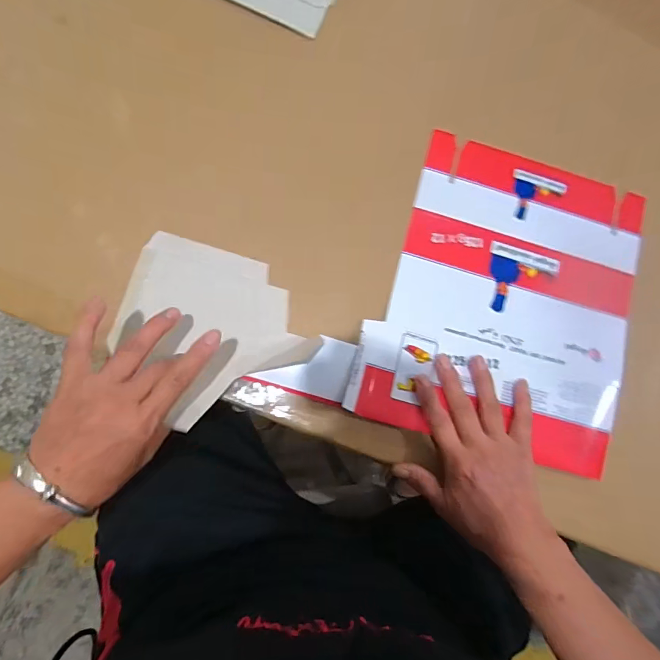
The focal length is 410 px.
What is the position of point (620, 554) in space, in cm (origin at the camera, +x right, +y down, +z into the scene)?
(36.8, 28.5, 49.8)

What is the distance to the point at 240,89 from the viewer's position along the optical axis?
19.49 inches

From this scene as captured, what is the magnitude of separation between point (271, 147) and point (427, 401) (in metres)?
0.37

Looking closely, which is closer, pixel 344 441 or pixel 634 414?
pixel 344 441

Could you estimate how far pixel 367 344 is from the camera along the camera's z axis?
1.223 ft

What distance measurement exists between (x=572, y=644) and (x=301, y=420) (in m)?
0.26

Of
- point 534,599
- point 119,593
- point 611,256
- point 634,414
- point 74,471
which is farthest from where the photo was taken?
point 634,414

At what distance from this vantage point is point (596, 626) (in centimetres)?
28.3

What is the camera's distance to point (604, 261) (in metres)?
0.40

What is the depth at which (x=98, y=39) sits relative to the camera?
40.6 centimetres

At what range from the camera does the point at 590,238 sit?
0.41 meters

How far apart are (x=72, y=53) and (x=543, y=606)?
0.62m

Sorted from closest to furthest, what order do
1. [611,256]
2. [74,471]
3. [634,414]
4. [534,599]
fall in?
1. [74,471]
2. [534,599]
3. [611,256]
4. [634,414]

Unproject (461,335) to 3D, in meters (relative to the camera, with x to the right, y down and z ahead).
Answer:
(0.125, 0.007, 0.388)

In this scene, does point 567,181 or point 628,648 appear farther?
point 567,181

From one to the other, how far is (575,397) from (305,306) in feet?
1.04

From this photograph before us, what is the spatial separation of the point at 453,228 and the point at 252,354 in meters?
0.23

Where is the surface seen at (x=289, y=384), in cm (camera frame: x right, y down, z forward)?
(-3.5, 4.9, 36.1)

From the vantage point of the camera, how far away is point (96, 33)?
0.40 meters

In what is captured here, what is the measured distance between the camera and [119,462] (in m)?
0.27

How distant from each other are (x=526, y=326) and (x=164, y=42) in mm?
470

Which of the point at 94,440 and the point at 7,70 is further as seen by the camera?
the point at 7,70

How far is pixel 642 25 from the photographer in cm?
48.9
